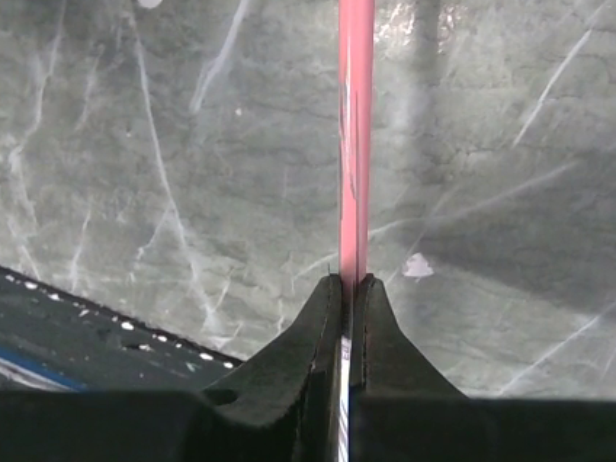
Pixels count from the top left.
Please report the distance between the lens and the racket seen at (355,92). 11.3 cm, roughly.
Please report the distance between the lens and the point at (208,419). 3.7 cm, roughly.
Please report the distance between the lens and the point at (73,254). 24.1 cm, roughly.
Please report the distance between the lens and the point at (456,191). 14.9 cm, roughly.
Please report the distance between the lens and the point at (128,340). 25.6 cm, roughly.
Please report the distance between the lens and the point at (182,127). 17.9 cm, roughly.
